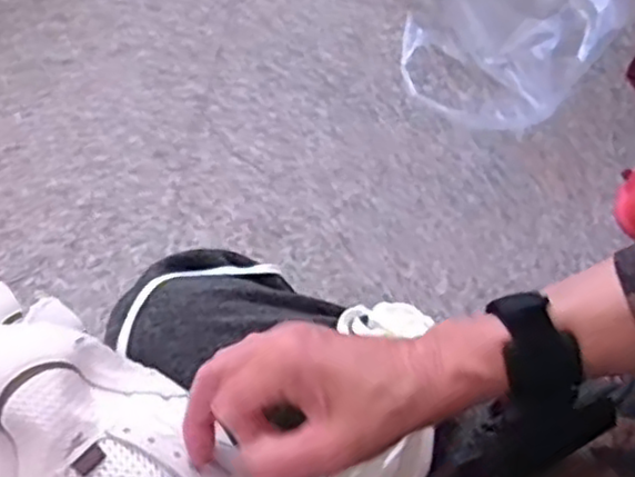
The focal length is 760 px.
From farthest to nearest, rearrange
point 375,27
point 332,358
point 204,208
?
point 375,27 → point 204,208 → point 332,358

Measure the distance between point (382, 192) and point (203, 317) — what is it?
535mm

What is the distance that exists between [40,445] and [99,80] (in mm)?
748

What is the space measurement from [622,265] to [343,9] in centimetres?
81.5

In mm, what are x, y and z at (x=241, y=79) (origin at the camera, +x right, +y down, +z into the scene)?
(-107, -225, 1057)

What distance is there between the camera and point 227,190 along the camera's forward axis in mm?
1001

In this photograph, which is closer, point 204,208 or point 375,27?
point 204,208

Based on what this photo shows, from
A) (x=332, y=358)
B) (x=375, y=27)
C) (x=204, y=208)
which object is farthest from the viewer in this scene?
(x=375, y=27)

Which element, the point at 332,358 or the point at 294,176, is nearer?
the point at 332,358

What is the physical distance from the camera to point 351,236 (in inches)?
38.60

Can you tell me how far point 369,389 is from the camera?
1.206 feet

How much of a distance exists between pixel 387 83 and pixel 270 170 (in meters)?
0.213

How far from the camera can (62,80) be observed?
1.049 metres

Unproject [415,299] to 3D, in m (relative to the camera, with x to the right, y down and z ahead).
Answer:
(0.124, 0.075, 0.961)

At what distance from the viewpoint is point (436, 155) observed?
1027mm

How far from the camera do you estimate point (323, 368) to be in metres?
0.367

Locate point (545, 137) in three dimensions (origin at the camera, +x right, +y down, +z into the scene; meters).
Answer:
(0.314, -0.140, 1.036)

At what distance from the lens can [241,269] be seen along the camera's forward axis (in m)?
0.577

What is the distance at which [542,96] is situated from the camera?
101.9 centimetres

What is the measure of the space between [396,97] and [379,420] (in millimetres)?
746

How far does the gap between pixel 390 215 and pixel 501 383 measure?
2.056 ft

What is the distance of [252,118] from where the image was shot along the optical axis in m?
1.035
